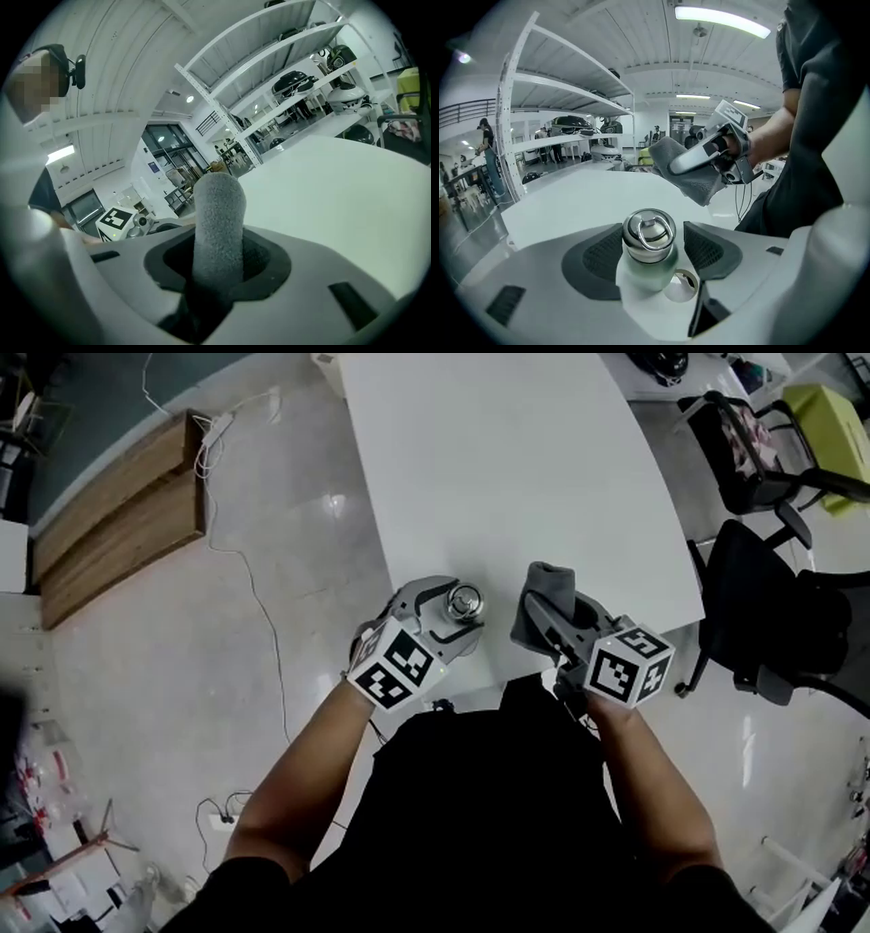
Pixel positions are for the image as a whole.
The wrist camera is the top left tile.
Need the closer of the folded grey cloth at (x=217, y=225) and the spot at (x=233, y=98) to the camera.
the folded grey cloth at (x=217, y=225)
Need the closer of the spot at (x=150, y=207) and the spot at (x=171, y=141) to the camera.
the spot at (x=150, y=207)
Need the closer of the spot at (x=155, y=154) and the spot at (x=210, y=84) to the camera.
the spot at (x=210, y=84)
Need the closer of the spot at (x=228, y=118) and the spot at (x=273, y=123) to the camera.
the spot at (x=228, y=118)
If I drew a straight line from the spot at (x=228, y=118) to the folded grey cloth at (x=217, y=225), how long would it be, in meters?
0.84 m
